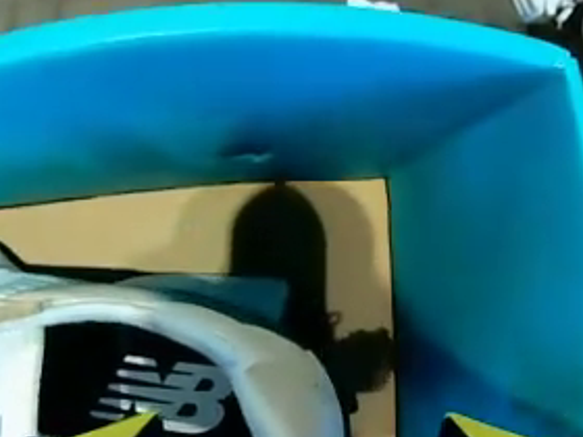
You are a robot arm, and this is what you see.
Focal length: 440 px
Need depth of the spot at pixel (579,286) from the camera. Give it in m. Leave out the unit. 0.087
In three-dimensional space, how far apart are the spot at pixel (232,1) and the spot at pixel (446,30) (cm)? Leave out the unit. 109.3
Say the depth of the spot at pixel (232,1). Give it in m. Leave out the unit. 1.025
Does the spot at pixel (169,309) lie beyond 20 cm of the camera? no
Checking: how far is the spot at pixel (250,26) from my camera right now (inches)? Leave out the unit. 3.1
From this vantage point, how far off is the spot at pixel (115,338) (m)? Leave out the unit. 0.153
